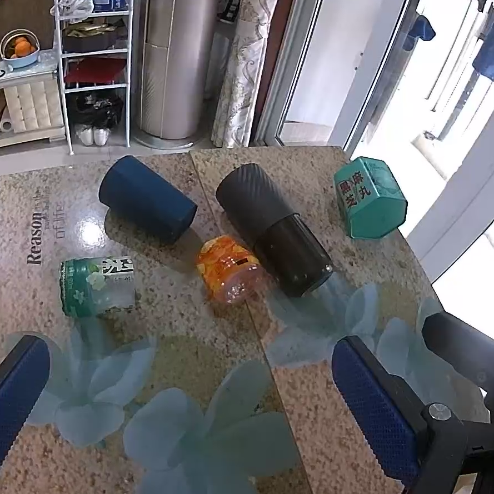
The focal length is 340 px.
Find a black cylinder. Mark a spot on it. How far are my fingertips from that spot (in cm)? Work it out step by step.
Where the fingertips would meet: pixel (196, 330), depth ≈ 13.1 cm
Black cylinder: pixel (270, 226), depth ≈ 40.0 cm
Ahead = object depth − fingertip depth = 40.0 − 13.1 = 26.9 cm
Right of the fingertips ≈ 8.8 cm
Down from the fingertips ≈ -5.2 cm
Distance = √(ahead² + right² + down²) = √(26.9² + 8.8² + (-5.2)²) = 28.8 cm
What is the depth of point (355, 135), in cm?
115.5
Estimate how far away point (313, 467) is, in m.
0.293
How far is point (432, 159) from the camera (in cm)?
211.0
